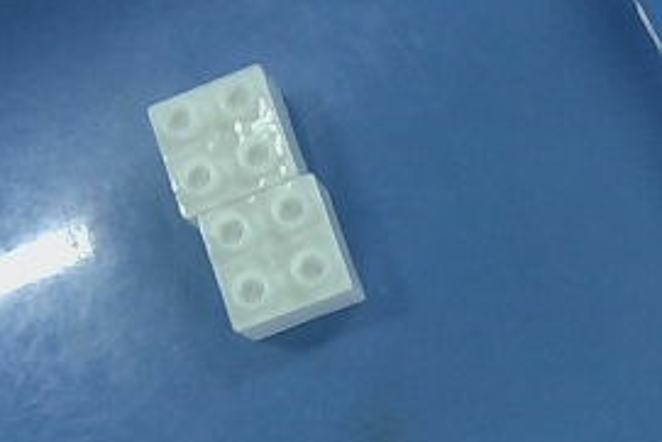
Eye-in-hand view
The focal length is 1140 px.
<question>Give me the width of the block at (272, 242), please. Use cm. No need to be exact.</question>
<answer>4 centimetres</answer>
